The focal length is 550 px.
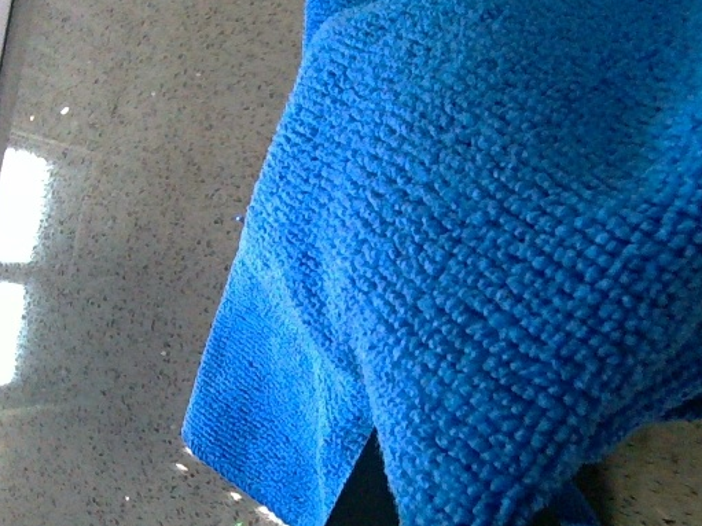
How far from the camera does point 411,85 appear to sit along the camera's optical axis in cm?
8.2

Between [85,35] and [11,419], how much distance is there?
0.239 meters

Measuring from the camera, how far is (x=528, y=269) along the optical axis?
6.5 centimetres

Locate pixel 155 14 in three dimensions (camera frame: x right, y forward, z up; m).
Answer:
(-0.105, 0.301, 0.134)

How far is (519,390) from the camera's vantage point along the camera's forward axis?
61 millimetres

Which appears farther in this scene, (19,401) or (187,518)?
(19,401)

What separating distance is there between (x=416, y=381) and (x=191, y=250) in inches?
8.69

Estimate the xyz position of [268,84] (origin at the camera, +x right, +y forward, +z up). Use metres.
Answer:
(-0.037, 0.253, 0.081)

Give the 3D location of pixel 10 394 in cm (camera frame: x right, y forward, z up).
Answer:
(-21.3, 34.0, -8.3)

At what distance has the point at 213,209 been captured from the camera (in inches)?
10.38

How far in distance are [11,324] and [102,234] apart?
0.102 meters

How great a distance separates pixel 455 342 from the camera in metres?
0.065

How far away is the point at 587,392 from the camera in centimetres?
6.0

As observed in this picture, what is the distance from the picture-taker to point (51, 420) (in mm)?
316

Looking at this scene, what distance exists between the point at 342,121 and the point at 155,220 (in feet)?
0.723

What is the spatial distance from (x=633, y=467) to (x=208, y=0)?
0.908ft

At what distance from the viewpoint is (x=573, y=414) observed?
0.061 meters

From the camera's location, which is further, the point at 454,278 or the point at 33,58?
the point at 33,58

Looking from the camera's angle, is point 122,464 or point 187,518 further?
point 122,464

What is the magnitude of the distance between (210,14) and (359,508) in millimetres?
272

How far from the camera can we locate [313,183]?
0.090m

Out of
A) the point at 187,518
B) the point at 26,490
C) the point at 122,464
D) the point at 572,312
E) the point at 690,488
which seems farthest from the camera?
the point at 26,490

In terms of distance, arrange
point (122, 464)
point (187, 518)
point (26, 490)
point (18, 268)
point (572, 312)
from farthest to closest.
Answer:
point (18, 268), point (26, 490), point (122, 464), point (187, 518), point (572, 312)
